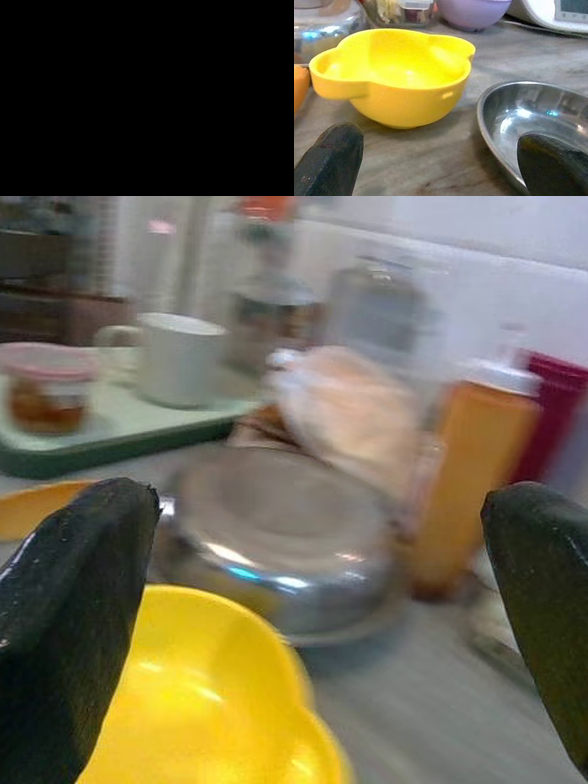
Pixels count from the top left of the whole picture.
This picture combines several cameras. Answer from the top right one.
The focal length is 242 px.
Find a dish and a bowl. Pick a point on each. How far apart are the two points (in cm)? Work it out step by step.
Dish: pixel (547, 118), depth ≈ 22.2 cm
Bowl: pixel (393, 76), depth ≈ 23.6 cm
Offset in the image plane ≈ 15.0 cm
Depth offset = 23.6 - 22.2 = 1.4 cm
Distance = √(offset in the image plane² + depth offset²) = √(15.0² + 1.4²) = 15.1 cm
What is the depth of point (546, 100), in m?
0.229
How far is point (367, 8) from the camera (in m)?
0.367
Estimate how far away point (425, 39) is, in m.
0.237
